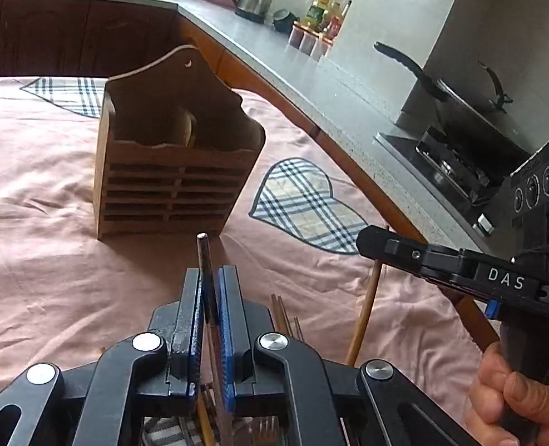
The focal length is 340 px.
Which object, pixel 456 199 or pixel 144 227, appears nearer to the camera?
pixel 144 227

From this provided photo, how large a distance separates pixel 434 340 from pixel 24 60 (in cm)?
148.9

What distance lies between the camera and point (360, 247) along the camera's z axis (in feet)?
0.690

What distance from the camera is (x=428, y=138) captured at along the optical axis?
0.741m

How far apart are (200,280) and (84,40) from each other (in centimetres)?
135.7

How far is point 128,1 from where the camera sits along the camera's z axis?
1.017 m

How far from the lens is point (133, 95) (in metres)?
0.277

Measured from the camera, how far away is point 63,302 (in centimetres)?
24.2

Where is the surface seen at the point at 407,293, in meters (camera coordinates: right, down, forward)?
(0.188, 0.099, 0.446)

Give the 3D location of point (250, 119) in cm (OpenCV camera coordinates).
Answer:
(-2.3, -10.2, 32.8)

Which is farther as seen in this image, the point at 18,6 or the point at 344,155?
the point at 18,6

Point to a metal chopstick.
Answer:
(202,264)

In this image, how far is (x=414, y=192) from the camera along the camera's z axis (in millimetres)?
587

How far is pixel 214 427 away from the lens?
0.232 meters

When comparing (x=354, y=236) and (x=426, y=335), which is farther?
(x=354, y=236)

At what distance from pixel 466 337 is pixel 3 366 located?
55.7cm

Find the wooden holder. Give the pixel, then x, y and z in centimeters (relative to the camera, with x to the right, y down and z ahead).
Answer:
(176, 164), at (-8.4, -5.1, 28.7)

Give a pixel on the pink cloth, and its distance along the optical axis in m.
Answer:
(1,269), 0.225 m

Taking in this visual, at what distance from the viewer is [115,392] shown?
0.060 m

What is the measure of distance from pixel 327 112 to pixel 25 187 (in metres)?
0.605
